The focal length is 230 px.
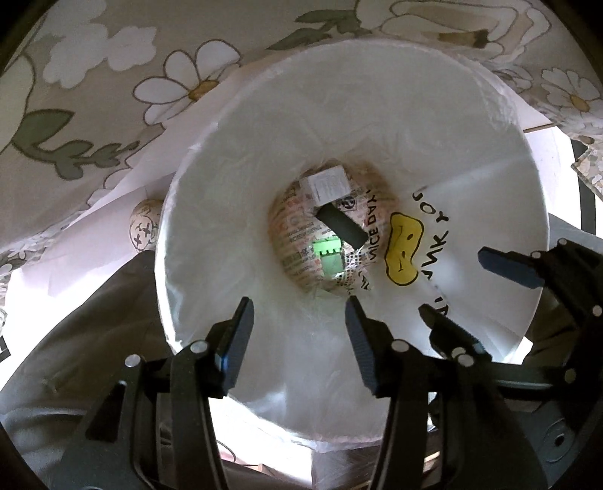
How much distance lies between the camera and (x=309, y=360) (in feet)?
0.56

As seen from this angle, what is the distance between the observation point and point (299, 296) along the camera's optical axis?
28.2cm

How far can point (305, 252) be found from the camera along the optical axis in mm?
355

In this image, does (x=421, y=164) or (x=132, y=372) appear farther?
(x=421, y=164)

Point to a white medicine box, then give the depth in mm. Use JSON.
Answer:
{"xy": [329, 184], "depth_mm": 308}

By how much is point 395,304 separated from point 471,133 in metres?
0.20

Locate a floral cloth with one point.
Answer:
(94,75)

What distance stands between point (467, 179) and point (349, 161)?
0.526ft

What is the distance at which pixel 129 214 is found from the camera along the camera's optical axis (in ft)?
1.16

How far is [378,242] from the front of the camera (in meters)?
0.34

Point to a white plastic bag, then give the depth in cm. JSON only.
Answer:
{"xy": [471, 124], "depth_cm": 10.7}

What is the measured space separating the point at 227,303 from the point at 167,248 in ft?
0.25

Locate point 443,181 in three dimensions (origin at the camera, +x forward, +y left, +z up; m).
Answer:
(0.184, -0.138, 0.062)

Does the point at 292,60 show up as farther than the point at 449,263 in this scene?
No

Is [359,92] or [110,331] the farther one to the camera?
[110,331]

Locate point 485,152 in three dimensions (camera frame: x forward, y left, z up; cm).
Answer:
(11.6, -13.5, 6.9)

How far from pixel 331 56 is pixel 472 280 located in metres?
0.22

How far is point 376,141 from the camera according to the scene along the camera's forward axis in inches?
8.08

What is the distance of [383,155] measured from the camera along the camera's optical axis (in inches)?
9.02

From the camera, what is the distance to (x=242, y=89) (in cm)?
7.3
